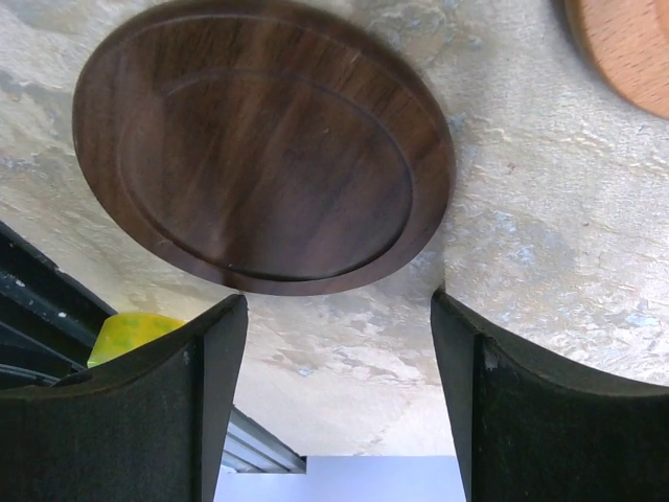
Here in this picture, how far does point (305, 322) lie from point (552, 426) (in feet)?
0.378

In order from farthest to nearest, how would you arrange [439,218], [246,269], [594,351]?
1. [594,351]
2. [246,269]
3. [439,218]

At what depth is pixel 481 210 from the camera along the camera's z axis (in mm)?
111

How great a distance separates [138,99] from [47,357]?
0.147 metres

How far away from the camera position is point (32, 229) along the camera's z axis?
0.125 m

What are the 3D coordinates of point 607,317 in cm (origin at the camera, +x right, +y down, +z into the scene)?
(10.2, 2.3, 15.5)

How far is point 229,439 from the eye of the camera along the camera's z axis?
330mm

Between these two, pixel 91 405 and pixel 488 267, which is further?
pixel 488 267

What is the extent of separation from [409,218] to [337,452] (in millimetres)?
324

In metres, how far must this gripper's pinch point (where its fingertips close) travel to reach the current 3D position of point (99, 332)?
0.112

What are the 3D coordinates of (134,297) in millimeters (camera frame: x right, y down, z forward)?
(-80, 16, 158)

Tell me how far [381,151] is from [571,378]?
57 mm

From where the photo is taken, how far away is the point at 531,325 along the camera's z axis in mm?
163

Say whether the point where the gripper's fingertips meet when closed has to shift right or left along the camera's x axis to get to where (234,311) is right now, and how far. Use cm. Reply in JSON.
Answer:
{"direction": "left", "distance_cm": 3.3}

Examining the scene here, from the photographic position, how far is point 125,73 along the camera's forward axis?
0.256 feet

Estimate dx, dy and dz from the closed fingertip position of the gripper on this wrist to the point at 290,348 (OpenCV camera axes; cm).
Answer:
(-2.3, 2.7, 4.0)

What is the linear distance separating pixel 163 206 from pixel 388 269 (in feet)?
0.214

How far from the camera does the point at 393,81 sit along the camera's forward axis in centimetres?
7.7

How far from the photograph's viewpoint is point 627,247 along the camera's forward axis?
0.121 metres

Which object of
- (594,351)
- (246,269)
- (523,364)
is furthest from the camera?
(594,351)

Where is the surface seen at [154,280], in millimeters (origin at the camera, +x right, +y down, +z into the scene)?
(-67, 9, 147)

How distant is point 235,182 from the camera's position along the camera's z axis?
0.098 m

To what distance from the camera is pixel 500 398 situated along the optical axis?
0.275 ft

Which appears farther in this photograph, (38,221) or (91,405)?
(38,221)

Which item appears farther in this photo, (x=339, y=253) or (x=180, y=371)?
(x=339, y=253)

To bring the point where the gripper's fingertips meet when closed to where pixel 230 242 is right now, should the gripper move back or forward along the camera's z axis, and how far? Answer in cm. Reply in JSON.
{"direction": "back", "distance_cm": 3.3}

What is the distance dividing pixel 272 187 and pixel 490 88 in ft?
0.173
